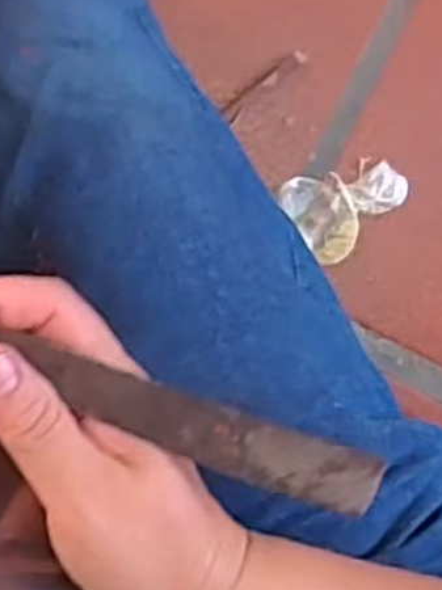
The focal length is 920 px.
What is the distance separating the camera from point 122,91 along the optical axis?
420 millimetres

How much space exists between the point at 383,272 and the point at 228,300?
21.3 centimetres

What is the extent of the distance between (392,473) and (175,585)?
152mm

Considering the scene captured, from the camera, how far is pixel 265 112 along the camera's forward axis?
0.57 m

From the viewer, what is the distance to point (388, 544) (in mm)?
397

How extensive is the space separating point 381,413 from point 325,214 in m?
0.17

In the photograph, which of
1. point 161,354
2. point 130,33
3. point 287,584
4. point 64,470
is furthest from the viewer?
point 130,33

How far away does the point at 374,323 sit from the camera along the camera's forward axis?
1.967 ft

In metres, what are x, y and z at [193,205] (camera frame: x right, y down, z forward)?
(-0.012, -0.040, 0.410)

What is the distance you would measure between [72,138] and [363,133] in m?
0.24

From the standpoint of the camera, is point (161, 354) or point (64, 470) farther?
point (161, 354)

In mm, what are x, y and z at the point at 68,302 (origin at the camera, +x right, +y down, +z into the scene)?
(-50, 2, 302)

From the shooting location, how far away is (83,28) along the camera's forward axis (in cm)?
42.3

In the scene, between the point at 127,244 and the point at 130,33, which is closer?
the point at 127,244

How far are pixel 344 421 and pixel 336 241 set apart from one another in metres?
0.19

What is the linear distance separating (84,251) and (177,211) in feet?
0.15

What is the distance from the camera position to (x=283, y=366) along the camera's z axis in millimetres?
404

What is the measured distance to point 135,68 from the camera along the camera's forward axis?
0.44 meters

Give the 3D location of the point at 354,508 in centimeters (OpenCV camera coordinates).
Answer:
(4.1, 6.4, 30.0)

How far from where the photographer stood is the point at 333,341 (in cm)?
43.3

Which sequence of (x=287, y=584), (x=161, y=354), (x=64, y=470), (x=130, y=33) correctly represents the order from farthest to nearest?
(x=130, y=33)
(x=161, y=354)
(x=287, y=584)
(x=64, y=470)

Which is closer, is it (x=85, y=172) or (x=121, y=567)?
(x=121, y=567)

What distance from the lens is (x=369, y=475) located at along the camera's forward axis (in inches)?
11.78
